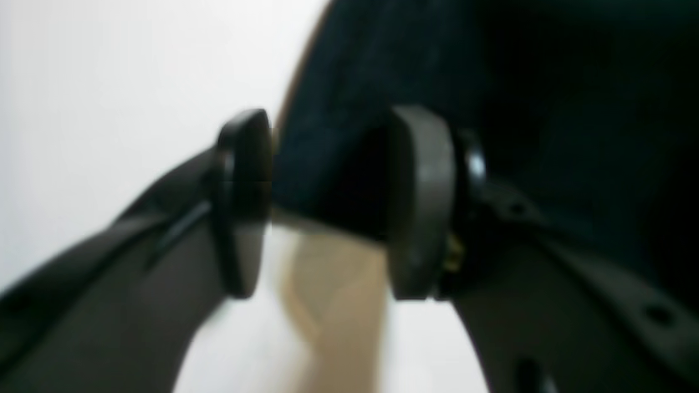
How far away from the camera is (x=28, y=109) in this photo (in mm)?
117

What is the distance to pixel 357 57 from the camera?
11.7 centimetres

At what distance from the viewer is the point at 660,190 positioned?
0.135m

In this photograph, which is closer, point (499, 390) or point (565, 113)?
point (499, 390)

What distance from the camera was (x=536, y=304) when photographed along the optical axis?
76 millimetres

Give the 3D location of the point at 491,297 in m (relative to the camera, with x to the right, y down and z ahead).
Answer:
(0.027, 0.019, 0.088)

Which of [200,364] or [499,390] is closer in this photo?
[499,390]

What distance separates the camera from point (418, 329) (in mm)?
128

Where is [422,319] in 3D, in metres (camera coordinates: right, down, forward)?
(0.020, 0.033, 0.128)

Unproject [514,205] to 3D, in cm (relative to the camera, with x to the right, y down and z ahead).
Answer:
(3.2, 0.2, 8.9)

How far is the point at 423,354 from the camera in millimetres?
128

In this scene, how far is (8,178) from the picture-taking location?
11.7 centimetres

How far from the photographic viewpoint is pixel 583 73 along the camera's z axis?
0.414ft

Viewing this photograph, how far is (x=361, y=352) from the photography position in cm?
12.6

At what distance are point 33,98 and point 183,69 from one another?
0.040m

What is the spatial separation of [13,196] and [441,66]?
0.120m

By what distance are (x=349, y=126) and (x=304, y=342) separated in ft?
0.194

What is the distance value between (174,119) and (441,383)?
10.2cm

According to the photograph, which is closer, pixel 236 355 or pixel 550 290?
pixel 550 290

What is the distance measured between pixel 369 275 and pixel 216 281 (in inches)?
1.72

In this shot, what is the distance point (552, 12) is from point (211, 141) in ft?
0.324
